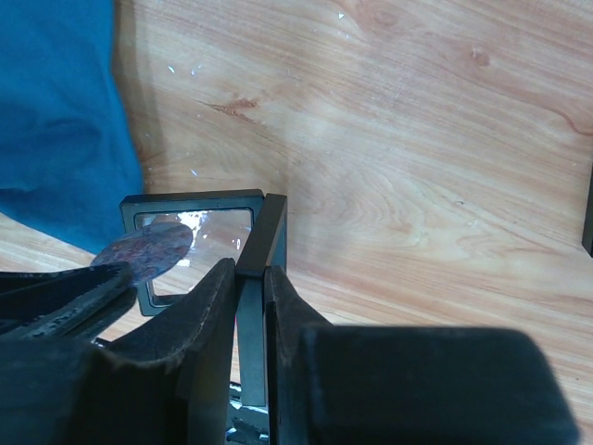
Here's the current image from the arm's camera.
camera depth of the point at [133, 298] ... 14 cm
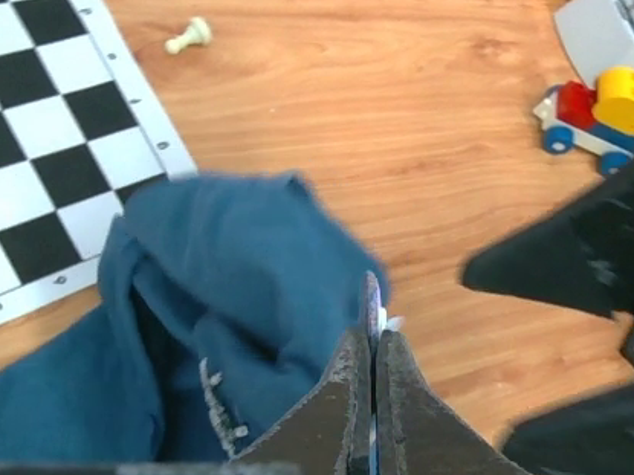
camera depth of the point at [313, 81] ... 53 cm
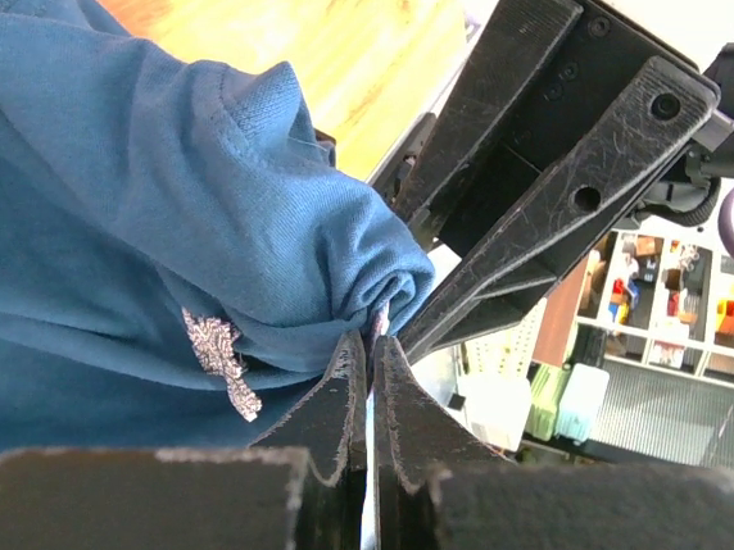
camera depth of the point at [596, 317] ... 441 cm
